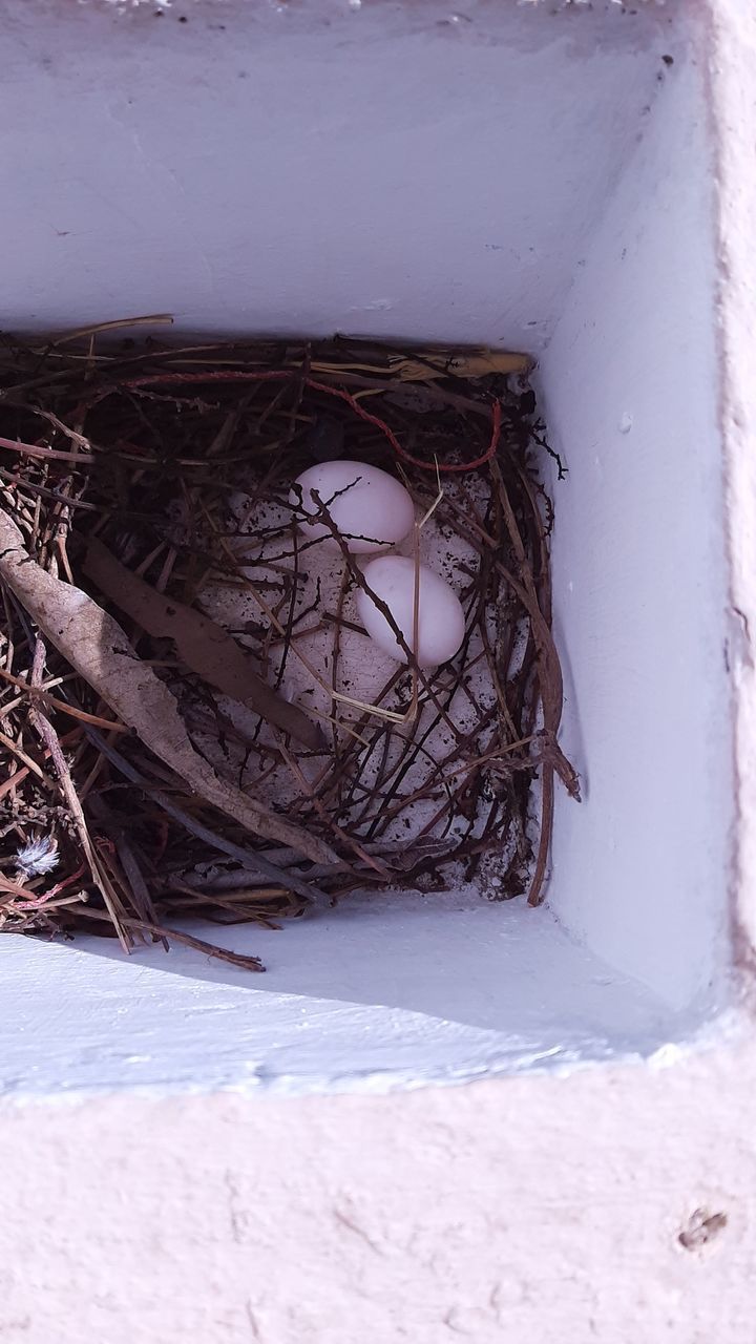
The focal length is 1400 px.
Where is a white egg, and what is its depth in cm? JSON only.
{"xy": [355, 505], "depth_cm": 43.9}
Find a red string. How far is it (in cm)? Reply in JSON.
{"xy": [331, 393], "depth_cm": 45.1}
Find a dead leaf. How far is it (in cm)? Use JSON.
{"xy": [196, 643], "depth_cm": 44.7}
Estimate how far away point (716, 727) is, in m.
0.326
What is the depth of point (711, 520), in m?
0.328
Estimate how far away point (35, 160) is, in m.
0.352
